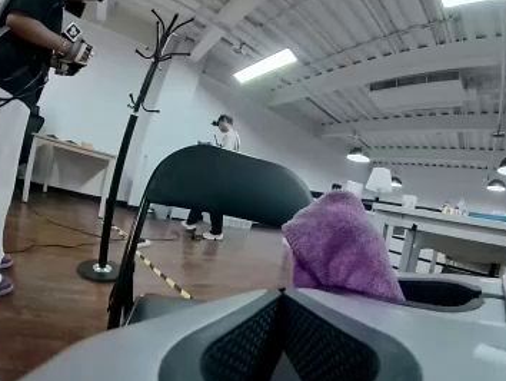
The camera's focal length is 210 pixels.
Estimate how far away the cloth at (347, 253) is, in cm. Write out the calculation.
True size: about 6.1 cm
Edges: (291, 274), (383, 241)
Apparent size = sqrt((383 - 291)^2 + (274 - 241)^2) = 98 px
Distance = focal length * true size / apparent size = 210 * 6.1 / 98 = 13.1 cm
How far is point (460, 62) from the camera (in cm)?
182.8
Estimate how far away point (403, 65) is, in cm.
235.4
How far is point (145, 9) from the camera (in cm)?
229.6
